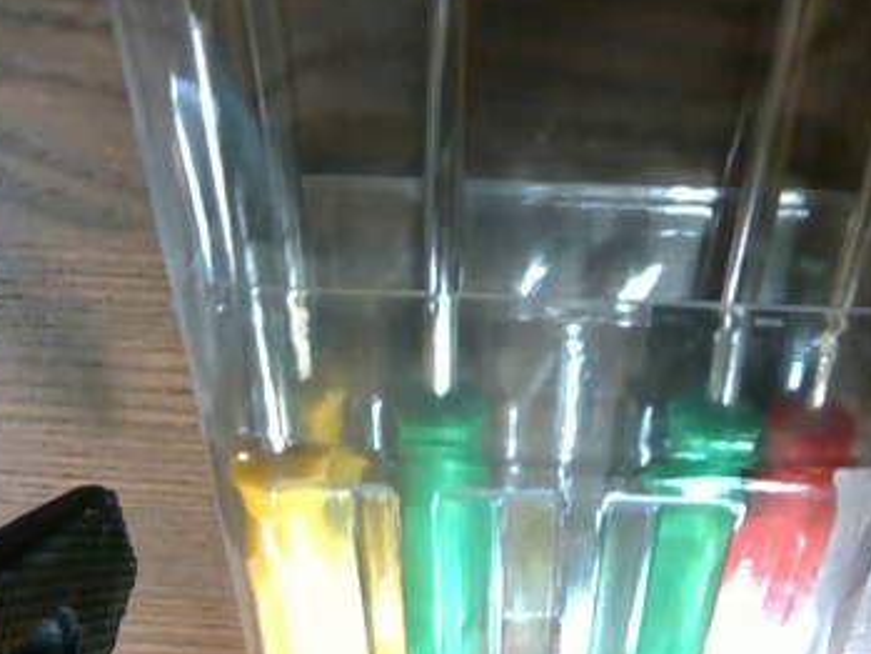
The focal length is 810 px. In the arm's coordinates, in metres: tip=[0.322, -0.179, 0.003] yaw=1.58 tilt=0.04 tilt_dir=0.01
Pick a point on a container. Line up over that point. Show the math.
Container: at (575, 63)
Where the gripper would land: (512, 531)
Gap right in the image ≈ 0.005 m
Gap up in the image ≈ 0.053 m
Image right, in the arm's axes = (cos(yaw), sin(yaw)) = (cos(1.58), sin(1.58)) = (-0.009, 1.000)
Image up, in the arm's axes = (-sin(yaw), cos(yaw)) = (-1.000, -0.009)
Move = gap right × image right + gap up × image up = 0.005 × (-0.009, 1.000) + 0.053 × (-1.000, -0.009) = (-0.053, 0.005) m
New position = tip + move = (0.322, -0.179) + (-0.053, 0.005) = (0.269, -0.174) m
Length of the move = √((-0.053)² + 0.005²) = 0.053 m
Lined up to begin with (within 0.02 m)? 0.053 ≥ 0.02, so no
